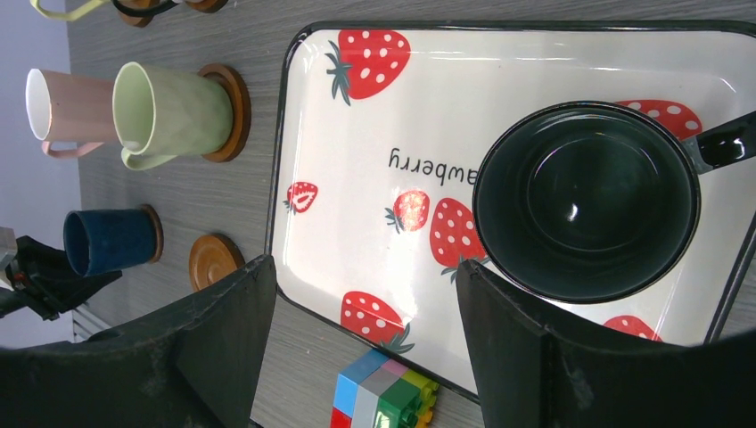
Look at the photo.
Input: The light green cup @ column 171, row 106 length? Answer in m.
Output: 0.117 m.
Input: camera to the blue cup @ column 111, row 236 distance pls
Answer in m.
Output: 0.505 m.
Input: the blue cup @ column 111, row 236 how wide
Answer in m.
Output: 0.084 m.
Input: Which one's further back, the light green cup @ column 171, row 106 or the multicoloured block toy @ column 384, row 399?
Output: The light green cup.
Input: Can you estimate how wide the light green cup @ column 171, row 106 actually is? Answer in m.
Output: 0.083 m.
